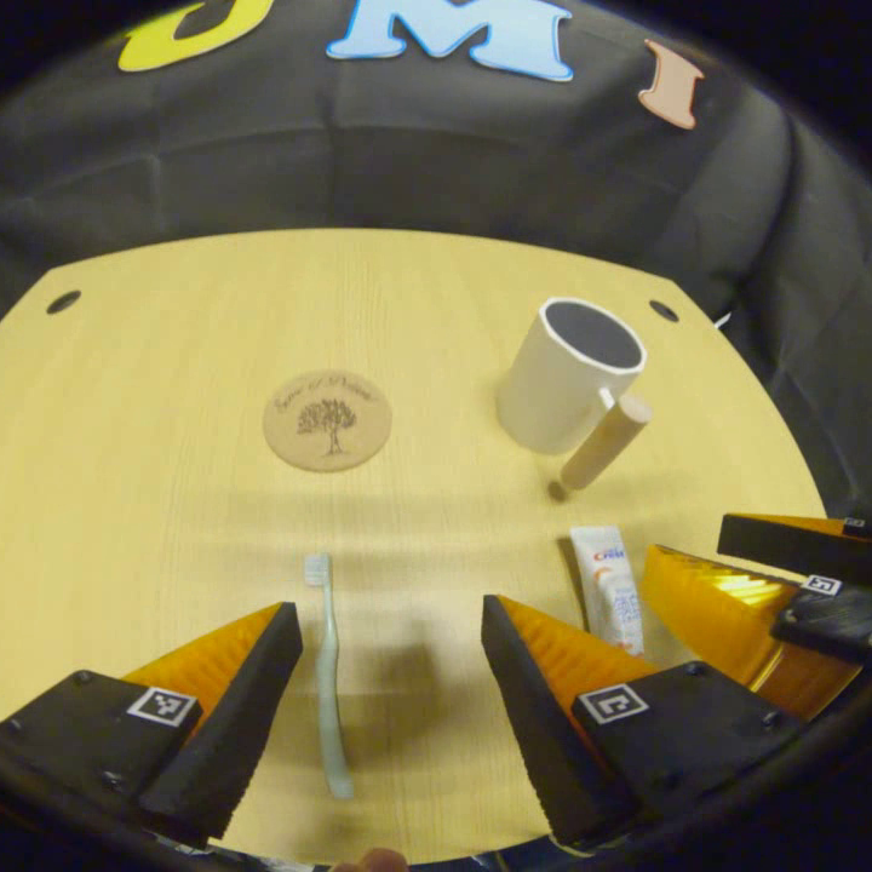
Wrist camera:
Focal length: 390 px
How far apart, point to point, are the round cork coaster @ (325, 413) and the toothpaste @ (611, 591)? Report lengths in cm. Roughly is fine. Around 25 centimetres.
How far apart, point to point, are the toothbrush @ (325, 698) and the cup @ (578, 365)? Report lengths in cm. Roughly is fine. Around 27 centimetres.
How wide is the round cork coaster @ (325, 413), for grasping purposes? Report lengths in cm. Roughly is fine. My estimate is 10 centimetres.
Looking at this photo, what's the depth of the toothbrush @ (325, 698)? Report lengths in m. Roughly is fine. I'd estimate 0.17 metres.
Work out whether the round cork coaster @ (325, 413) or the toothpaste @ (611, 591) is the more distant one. Probably the round cork coaster.
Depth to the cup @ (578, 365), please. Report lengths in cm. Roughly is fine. Depth: 21 centimetres.
